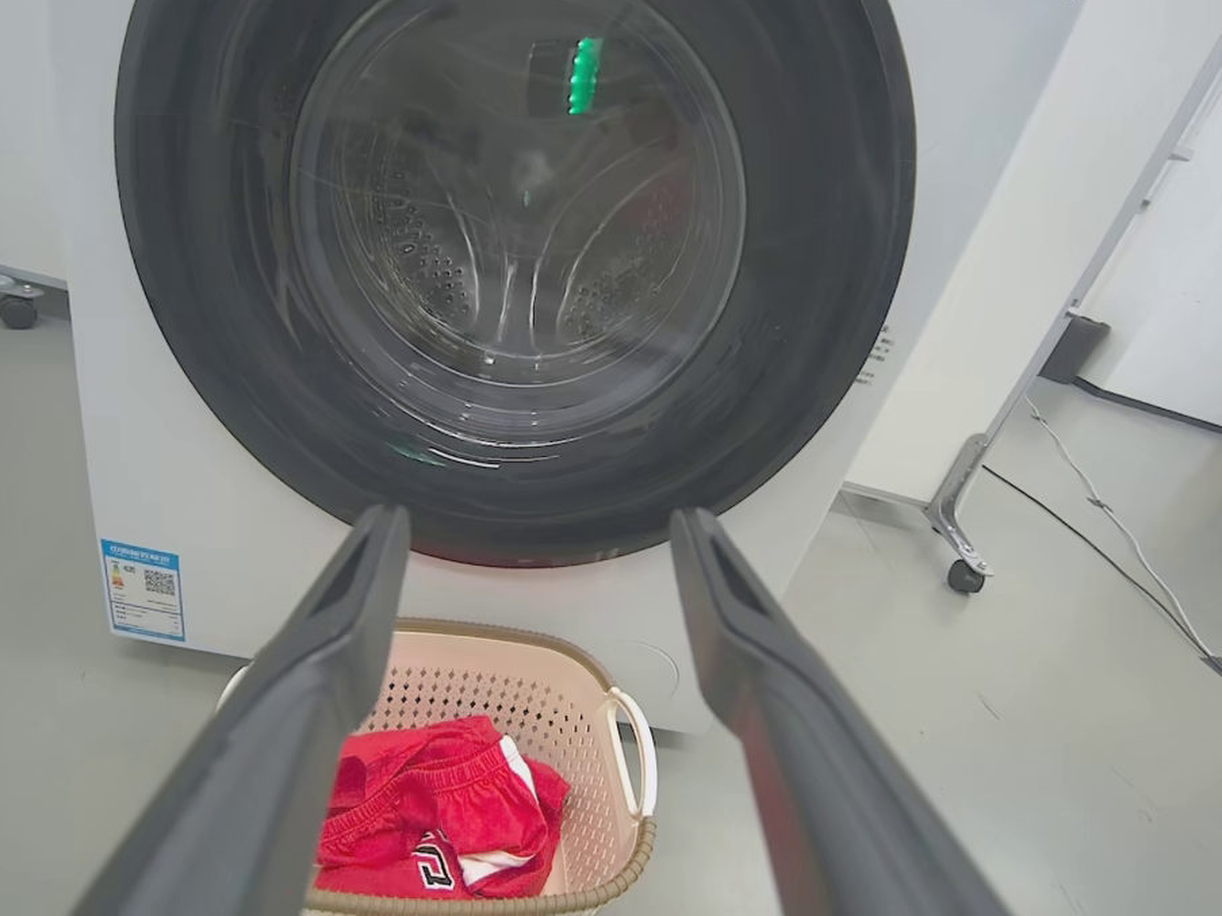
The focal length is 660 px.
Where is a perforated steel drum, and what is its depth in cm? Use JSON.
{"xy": [510, 253], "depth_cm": 46.5}
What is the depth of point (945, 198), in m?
0.407
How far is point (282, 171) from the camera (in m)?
0.412
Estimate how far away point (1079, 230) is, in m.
0.972
